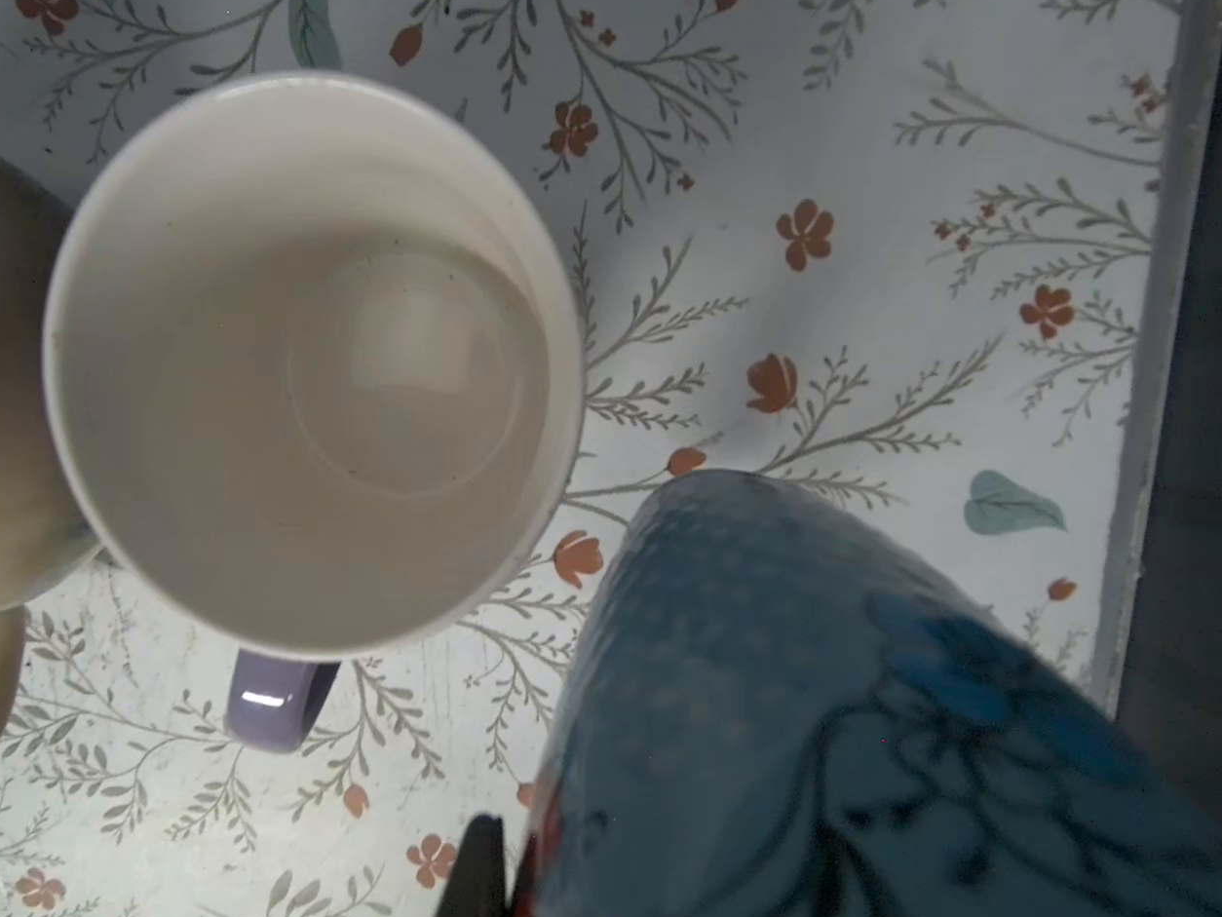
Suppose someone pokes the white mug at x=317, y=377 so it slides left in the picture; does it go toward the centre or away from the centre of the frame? Away from the centre.
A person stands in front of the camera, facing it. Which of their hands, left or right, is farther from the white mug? Left.
